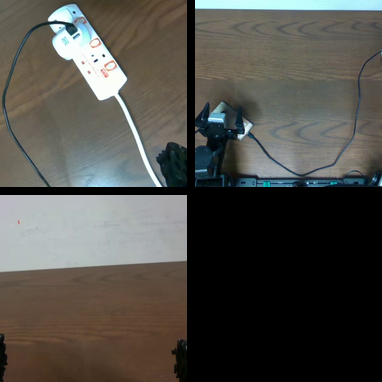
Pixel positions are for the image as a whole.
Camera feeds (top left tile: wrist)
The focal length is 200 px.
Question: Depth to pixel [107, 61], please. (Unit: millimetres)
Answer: 383

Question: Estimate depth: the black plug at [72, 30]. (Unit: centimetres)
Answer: 35.7

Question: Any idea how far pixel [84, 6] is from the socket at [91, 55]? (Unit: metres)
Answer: 0.117

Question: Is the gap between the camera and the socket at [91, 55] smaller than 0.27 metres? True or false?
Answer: False.

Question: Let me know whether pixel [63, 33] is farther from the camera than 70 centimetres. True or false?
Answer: False.

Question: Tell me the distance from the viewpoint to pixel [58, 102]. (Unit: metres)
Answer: 0.414

